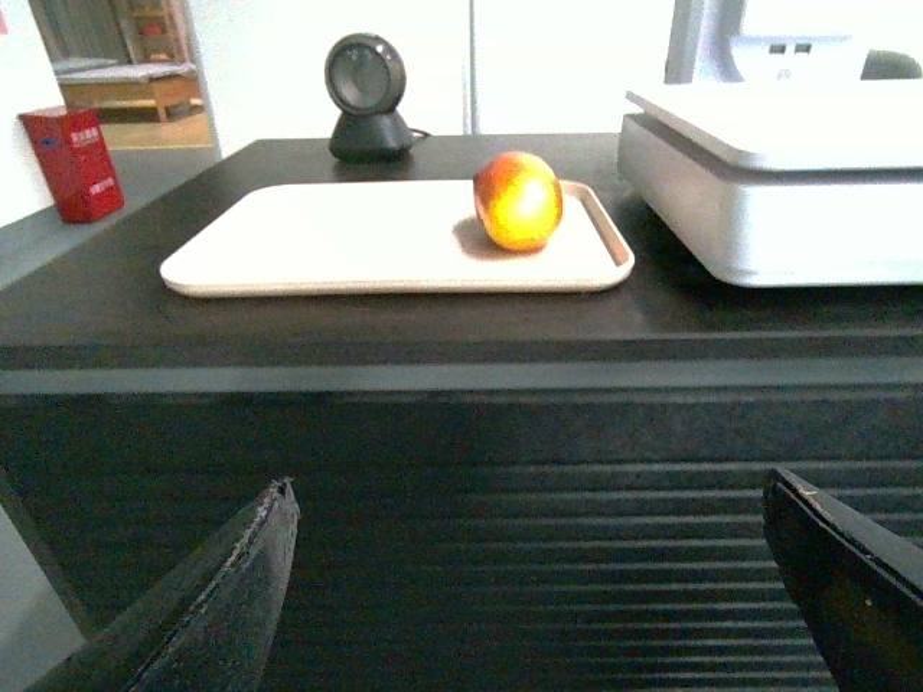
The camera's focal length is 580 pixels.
Planning a pinch grasp: is the mango narrower than the 3.8 inches finger gap?
Answer:
Yes
Depth reading at the mango? No need to be exact. Don't use digits.
Answer:
Fifteen inches
